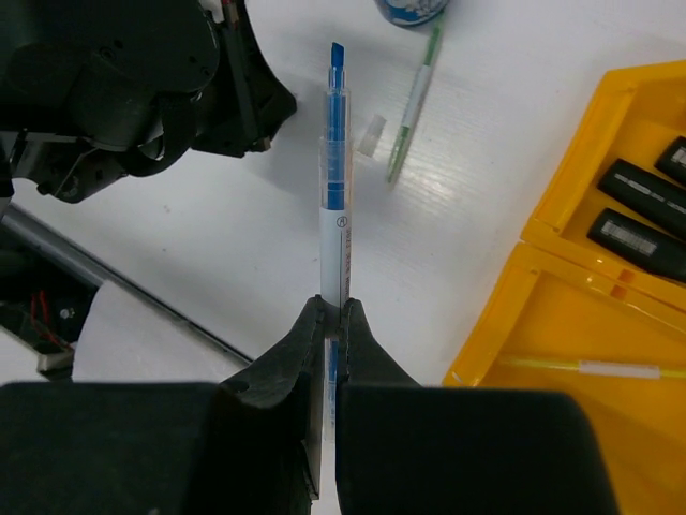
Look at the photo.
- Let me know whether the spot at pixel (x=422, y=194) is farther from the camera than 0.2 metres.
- Yes
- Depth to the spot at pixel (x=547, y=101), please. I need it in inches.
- 11.9 inches
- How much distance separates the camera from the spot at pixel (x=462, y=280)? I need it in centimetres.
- 32.4 centimetres
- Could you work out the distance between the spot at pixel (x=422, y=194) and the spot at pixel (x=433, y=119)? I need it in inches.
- 2.3 inches
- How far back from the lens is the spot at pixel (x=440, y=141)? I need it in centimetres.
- 32.6 centimetres
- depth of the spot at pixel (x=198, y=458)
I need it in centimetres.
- 3.3 centimetres
